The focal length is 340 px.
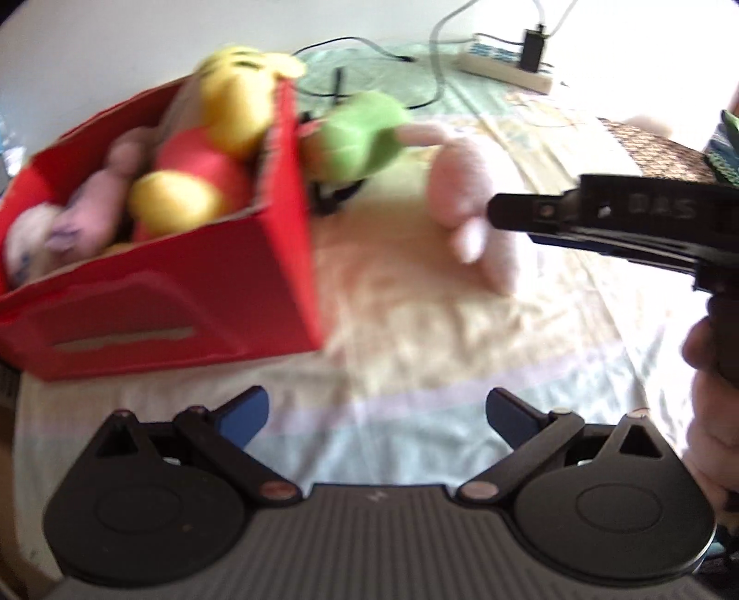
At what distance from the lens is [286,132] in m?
0.177

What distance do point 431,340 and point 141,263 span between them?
0.179 m

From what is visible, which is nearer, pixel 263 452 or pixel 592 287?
pixel 263 452

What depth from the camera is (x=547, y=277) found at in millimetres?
253

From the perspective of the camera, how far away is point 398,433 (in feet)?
0.651

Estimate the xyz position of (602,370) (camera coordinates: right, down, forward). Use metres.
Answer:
(0.165, 0.048, 0.213)

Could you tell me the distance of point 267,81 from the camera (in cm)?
15.8

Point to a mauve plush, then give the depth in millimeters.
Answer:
(116,171), 164 millimeters

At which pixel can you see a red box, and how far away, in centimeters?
(185, 286), 13.7 centimeters

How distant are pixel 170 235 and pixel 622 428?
16.4 centimetres

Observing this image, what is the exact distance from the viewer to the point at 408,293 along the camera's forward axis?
0.247 meters

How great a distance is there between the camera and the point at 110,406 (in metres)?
0.198

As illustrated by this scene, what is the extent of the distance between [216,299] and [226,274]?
21 millimetres

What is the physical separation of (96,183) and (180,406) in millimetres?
164

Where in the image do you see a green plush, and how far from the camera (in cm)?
(360, 134), 23.4 cm

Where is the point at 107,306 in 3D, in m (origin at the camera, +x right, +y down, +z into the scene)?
(-0.138, 0.000, 0.133)

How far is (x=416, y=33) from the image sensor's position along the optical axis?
0.493m

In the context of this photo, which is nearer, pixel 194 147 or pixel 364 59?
pixel 194 147

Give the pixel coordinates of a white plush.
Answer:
[23, 240]

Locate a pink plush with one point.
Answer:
(467, 189)

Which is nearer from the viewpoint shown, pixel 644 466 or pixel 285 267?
pixel 644 466

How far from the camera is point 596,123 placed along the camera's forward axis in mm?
388
